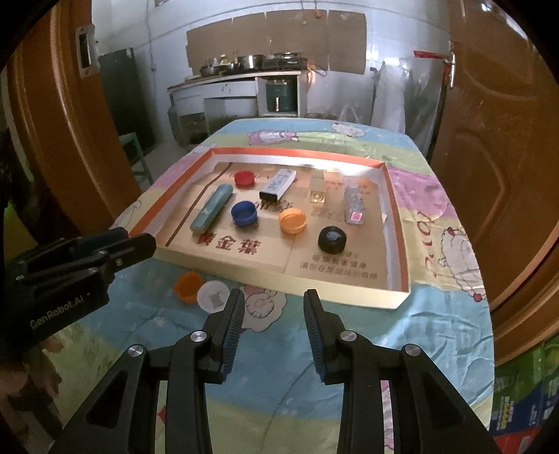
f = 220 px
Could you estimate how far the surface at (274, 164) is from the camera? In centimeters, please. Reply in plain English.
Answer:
From the lens, the surface at (274, 164) is about 34.9 centimeters away.
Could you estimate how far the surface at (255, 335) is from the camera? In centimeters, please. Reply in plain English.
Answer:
The depth of the surface at (255, 335) is 16.6 centimeters.
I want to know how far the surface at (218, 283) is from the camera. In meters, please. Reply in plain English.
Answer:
Seen from the camera, the surface at (218, 283) lies at a depth of 0.189 meters.
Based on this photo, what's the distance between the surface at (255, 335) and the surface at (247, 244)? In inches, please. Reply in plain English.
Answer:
A straight line from the surface at (255, 335) to the surface at (247, 244) would be 4.0 inches long.
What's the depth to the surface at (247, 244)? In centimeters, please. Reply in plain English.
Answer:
Seen from the camera, the surface at (247, 244) lies at a depth of 23.3 centimeters.
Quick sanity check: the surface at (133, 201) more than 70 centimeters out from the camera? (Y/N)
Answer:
N
